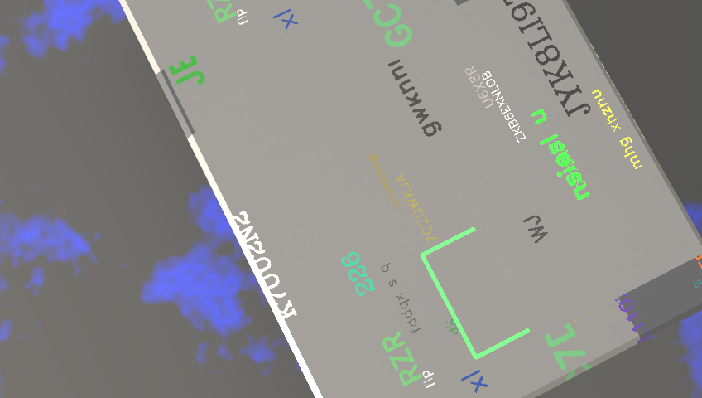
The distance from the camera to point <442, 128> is 0.154 meters.
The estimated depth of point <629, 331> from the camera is 0.149 meters.
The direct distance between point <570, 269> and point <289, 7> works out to 0.050 meters.
